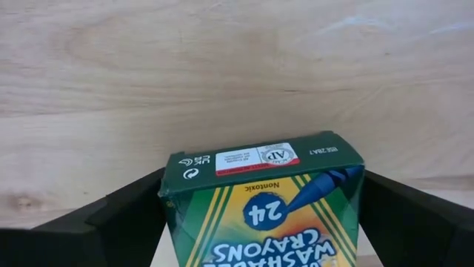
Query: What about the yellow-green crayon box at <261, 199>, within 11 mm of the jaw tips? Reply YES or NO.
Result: NO
